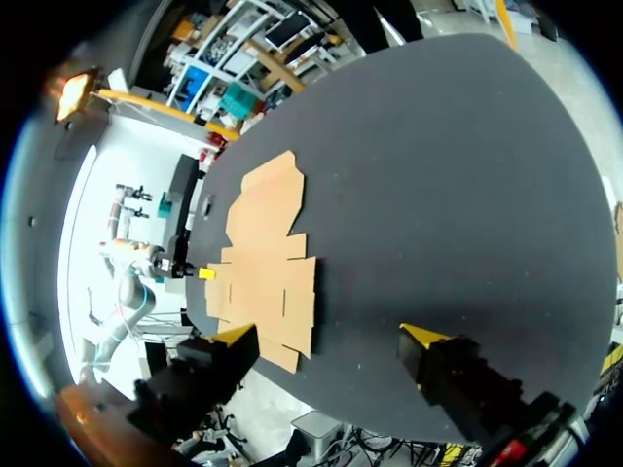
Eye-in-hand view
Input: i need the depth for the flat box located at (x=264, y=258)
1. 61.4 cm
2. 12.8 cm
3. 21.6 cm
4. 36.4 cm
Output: 4. 36.4 cm
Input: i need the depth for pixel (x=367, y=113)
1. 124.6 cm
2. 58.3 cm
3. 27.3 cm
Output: 3. 27.3 cm
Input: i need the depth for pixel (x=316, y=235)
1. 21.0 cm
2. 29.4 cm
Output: 2. 29.4 cm
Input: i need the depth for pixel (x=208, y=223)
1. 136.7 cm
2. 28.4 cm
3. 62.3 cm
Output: 3. 62.3 cm
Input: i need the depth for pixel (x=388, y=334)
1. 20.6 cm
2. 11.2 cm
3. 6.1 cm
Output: 1. 20.6 cm
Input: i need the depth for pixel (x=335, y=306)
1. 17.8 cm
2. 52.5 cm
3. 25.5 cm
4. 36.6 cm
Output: 3. 25.5 cm
